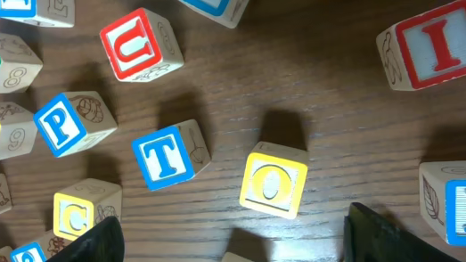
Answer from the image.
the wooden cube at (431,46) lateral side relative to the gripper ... Right
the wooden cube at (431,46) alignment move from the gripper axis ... 84 millimetres to the right; 54 millimetres up
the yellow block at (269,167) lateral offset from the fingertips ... 21 millimetres to the right
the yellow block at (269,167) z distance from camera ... 142 millimetres
